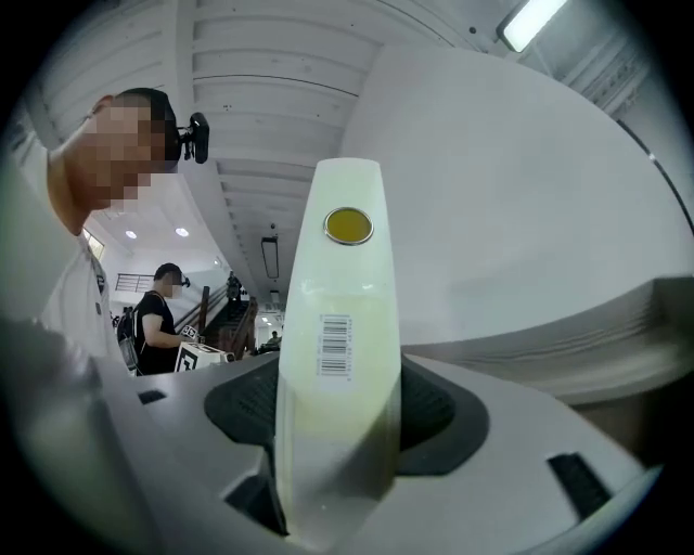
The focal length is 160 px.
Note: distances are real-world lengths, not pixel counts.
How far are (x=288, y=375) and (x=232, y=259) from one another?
3.111 m

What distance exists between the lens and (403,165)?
483 millimetres

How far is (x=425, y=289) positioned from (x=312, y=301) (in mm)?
397

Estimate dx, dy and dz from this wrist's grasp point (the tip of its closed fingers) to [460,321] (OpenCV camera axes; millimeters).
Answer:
(255, 49, 200)

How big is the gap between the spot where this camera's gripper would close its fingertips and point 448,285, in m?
0.341

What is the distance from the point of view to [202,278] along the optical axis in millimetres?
4027

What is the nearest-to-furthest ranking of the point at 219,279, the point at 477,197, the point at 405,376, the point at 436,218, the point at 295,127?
the point at 405,376, the point at 477,197, the point at 436,218, the point at 295,127, the point at 219,279

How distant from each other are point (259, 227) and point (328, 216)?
2.519 meters

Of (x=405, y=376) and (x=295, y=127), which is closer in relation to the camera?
(x=405, y=376)

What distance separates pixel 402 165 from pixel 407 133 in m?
0.123

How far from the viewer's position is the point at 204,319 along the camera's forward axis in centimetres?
360.9

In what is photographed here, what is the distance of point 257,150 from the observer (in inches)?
40.68

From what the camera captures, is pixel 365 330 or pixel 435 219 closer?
pixel 365 330

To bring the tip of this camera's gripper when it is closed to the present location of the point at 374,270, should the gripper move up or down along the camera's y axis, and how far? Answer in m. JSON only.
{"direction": "up", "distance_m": 0.055}

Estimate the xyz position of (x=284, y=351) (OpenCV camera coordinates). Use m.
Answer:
(-0.032, 0.040, 0.076)

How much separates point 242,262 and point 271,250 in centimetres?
113.5

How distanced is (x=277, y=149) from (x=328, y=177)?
4.855 ft

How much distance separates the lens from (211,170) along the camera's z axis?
3.724 ft

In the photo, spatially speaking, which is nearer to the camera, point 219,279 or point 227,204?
point 227,204

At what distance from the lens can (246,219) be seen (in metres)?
1.988

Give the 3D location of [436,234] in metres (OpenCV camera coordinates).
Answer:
(0.228, -0.101, 0.378)

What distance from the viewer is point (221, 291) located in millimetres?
5322

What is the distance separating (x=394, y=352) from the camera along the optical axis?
0.252 ft

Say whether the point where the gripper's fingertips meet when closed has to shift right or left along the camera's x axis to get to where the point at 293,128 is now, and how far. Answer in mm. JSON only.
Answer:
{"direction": "left", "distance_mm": 436}

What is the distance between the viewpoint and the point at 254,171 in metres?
1.400

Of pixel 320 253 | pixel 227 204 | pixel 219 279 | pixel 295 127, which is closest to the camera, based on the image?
pixel 320 253

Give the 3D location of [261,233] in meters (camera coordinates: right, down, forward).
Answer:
(-1.308, -0.633, 2.326)
